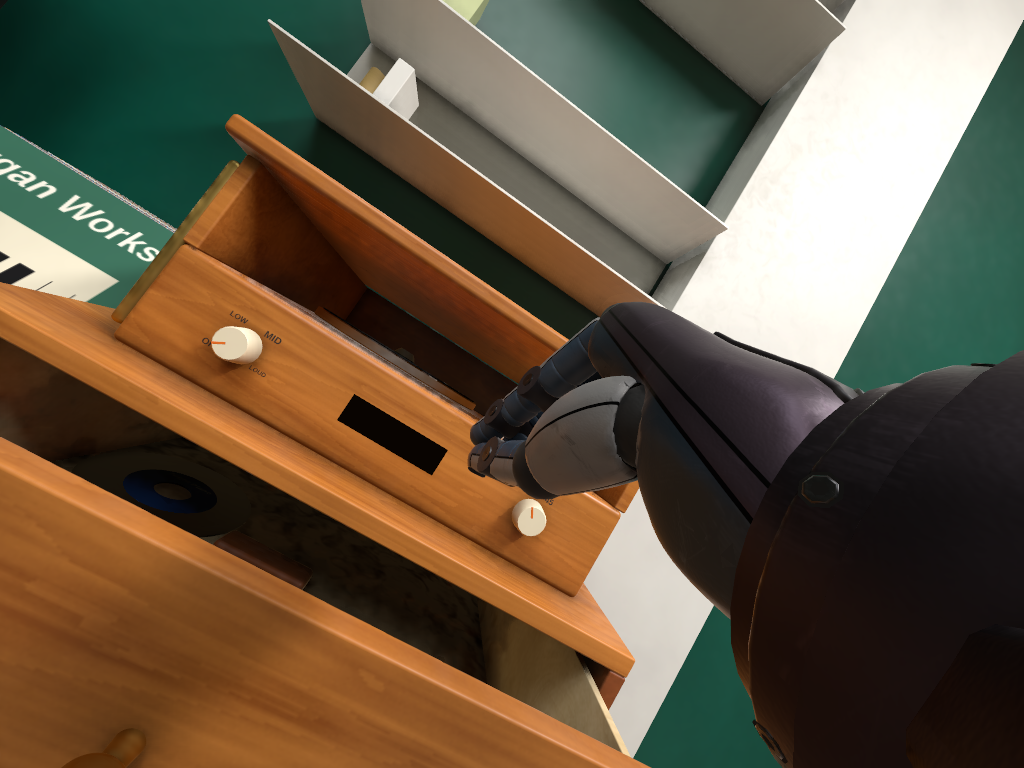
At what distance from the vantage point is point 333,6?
2.469 ft

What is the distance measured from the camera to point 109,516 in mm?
170

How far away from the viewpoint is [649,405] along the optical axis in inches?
2.75

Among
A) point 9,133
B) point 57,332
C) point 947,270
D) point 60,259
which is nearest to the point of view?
point 57,332

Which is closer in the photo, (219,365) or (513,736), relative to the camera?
(513,736)

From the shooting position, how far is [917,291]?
0.992 meters

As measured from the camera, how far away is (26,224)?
430 millimetres

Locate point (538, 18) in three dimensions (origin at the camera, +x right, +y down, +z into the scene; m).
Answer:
(0.060, -0.831, 0.824)

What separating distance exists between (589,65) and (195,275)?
3.124 ft

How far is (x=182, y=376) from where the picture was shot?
0.311 meters

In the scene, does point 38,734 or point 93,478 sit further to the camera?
point 93,478

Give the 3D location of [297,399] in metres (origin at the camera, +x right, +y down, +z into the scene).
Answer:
(-0.192, 0.014, 0.324)

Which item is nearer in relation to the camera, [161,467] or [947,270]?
[161,467]

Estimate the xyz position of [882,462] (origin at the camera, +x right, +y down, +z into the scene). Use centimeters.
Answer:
(3.6, 0.8, 3.6)

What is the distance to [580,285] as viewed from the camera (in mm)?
751

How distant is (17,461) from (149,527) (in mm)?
63

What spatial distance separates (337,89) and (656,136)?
27.47 inches

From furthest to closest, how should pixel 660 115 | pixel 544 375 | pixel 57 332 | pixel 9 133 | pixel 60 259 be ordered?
pixel 660 115 → pixel 9 133 → pixel 60 259 → pixel 57 332 → pixel 544 375

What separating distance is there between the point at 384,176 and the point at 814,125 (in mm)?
920

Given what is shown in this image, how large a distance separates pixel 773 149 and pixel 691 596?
3.041 feet

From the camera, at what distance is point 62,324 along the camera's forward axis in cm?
27.5

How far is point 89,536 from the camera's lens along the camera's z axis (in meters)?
0.168

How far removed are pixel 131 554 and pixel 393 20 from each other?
0.912 m
